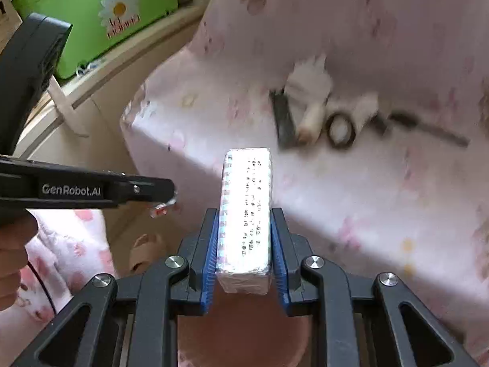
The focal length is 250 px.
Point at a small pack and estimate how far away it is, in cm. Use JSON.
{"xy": [247, 202], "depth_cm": 11.9}
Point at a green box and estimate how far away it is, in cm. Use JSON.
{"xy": [101, 2], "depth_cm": 40.7}
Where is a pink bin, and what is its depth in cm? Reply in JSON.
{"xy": [245, 342], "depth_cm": 43.4}
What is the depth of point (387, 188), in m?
0.20
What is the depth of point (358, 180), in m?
0.21
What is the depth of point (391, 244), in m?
0.17
